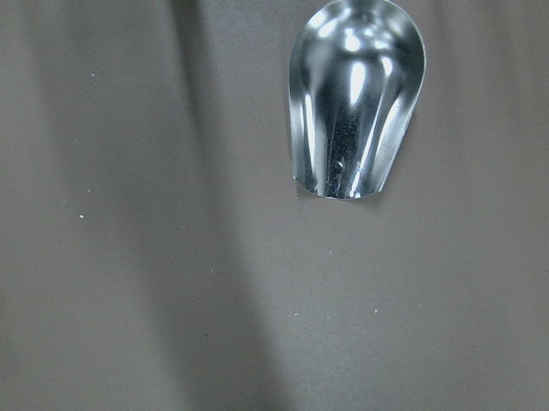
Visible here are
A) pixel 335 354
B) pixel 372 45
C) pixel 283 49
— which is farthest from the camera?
pixel 335 354

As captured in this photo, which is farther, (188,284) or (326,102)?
(188,284)

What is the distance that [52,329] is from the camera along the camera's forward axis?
0.34 metres

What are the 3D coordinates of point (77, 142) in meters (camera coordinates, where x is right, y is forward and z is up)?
(-0.165, 0.331, 0.052)

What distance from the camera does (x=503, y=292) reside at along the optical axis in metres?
0.33

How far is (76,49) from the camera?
0.32 m

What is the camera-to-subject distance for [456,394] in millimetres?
339

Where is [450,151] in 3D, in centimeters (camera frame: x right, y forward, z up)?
(14.2, 32.1, 4.2)

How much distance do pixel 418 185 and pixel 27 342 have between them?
14.26 inches

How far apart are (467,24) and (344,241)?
198 millimetres

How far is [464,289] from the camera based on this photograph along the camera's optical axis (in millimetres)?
331

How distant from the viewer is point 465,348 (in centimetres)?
33.5

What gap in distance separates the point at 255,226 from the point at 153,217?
8.6 cm

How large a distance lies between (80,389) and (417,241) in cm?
31.9

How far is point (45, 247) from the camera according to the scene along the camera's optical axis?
339 millimetres

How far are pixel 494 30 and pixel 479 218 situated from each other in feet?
0.49

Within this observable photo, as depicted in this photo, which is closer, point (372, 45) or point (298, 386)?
point (372, 45)

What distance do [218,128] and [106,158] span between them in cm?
9.7

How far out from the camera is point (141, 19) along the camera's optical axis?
32.0 centimetres

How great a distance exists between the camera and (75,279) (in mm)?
341

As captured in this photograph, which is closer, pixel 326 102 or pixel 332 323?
pixel 326 102

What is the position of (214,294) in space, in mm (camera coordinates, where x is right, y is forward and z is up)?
(-52, 338, -78)

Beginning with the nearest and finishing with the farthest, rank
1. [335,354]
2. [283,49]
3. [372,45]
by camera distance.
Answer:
[372,45] < [283,49] < [335,354]
